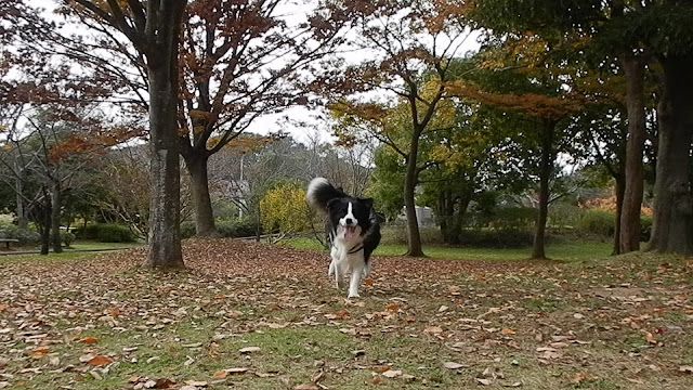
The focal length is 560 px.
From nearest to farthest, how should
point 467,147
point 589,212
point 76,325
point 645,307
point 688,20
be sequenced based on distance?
point 76,325 → point 645,307 → point 688,20 → point 467,147 → point 589,212

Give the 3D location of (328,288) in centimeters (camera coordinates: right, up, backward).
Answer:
(-22, -117, -696)

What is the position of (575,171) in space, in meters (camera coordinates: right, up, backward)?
(9.34, 0.95, -22.64)

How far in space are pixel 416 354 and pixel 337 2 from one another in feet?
40.6

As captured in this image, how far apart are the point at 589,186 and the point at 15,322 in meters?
22.5

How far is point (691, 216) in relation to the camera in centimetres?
938

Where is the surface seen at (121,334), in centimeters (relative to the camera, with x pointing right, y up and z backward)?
(-181, -112, -448)

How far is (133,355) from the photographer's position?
149 inches

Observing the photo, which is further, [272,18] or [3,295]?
[272,18]

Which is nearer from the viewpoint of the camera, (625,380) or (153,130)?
(625,380)

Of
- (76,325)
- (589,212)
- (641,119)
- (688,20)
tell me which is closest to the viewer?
(76,325)

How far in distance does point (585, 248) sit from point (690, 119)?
50.5 feet

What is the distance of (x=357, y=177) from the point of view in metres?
27.7

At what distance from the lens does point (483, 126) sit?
17953 millimetres

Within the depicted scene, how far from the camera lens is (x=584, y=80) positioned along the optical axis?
48.3ft

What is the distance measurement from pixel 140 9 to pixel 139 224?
16.0 metres

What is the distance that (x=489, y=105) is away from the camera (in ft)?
53.4

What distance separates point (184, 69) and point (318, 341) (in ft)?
41.7

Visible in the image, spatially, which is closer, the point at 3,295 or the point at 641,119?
the point at 3,295

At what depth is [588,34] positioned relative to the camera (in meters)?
9.74

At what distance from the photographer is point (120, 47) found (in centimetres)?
1454

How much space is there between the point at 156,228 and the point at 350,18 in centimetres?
873

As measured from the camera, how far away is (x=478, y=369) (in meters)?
3.52
